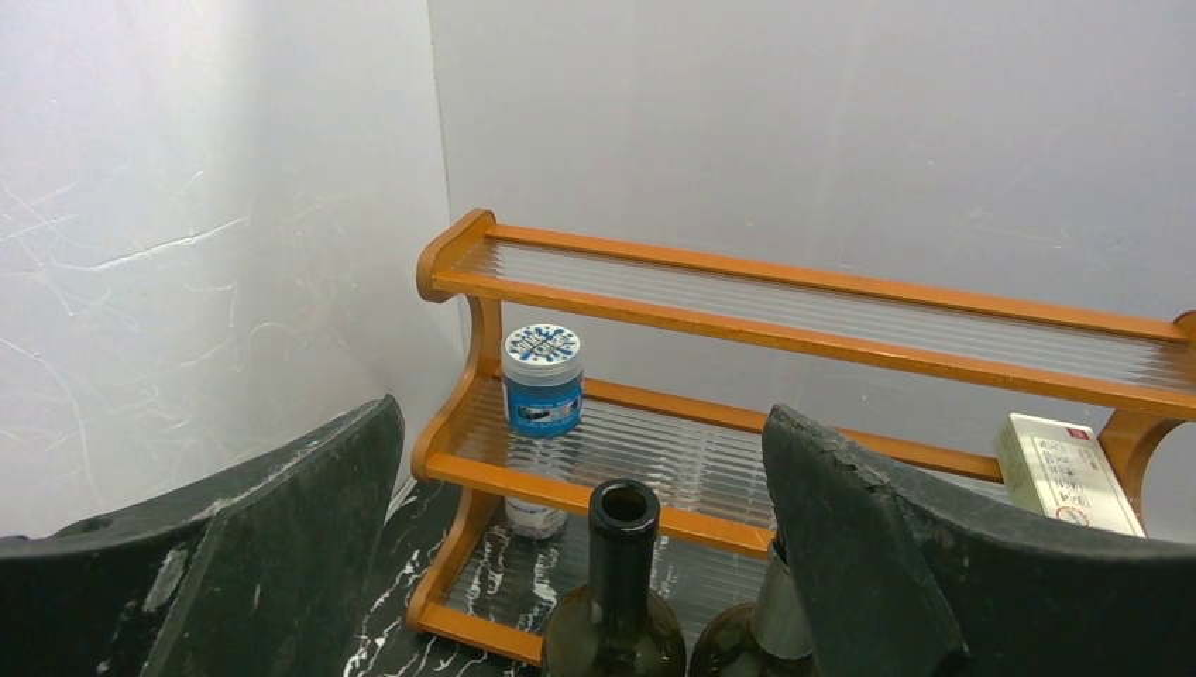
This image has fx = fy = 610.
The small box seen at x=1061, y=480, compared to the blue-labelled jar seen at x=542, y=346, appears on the right side in the image.
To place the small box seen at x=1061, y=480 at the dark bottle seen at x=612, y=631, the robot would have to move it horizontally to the left in the image.
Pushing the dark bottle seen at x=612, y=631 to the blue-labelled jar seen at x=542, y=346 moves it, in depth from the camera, farther
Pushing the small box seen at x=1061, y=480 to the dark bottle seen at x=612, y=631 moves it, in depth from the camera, closer
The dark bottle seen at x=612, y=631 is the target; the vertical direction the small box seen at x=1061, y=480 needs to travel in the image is down.
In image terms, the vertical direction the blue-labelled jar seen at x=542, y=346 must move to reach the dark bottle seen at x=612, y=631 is down.
